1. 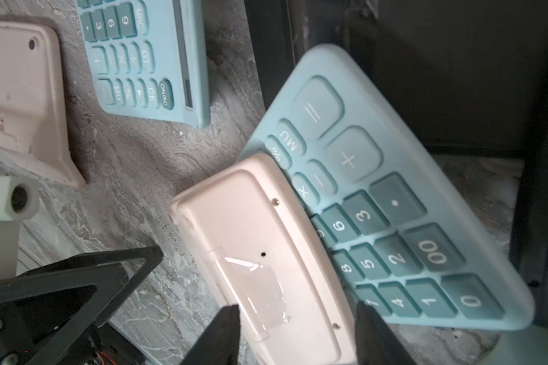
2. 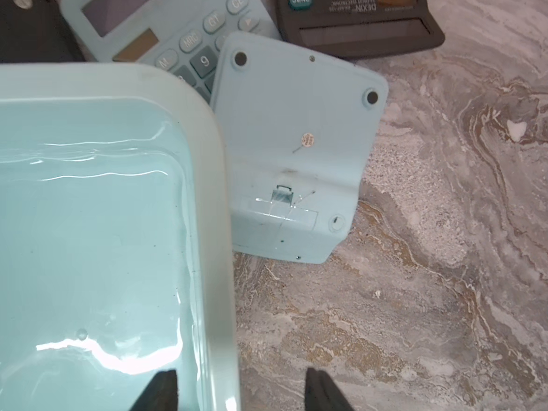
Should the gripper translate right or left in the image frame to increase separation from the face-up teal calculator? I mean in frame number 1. left
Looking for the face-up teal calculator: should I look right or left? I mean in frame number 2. left
